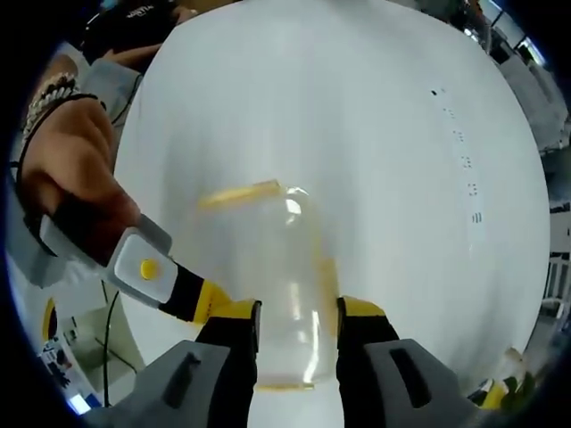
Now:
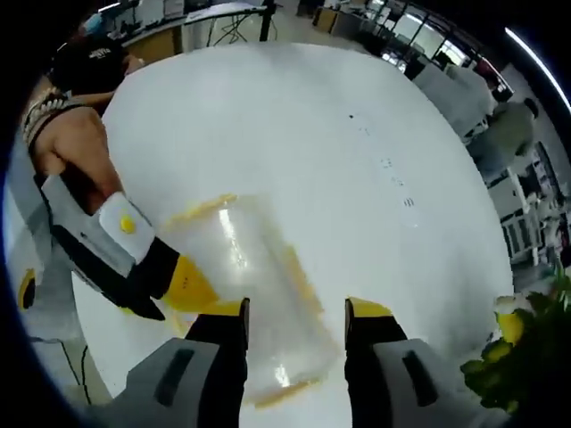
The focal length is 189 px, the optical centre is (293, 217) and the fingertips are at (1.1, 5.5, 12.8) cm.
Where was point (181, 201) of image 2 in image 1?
[220, 181]
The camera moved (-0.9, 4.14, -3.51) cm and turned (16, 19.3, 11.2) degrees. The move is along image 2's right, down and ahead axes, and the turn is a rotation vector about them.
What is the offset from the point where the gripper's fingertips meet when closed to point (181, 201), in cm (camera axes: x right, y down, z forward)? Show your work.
Same point in image 1: (220, 181)
Lens distortion: too large to triangulate
Depth ≈ 21.0 cm
Right of the camera ≈ -14.3 cm
Down from the camera ≈ -1.9 cm
Offset = (right, down, depth) - fingertips = (-14.3, -1.9, 21.0) - (1.1, 5.5, 12.8) = (-15.4, -7.4, 8.2) cm
Between the fingers? no
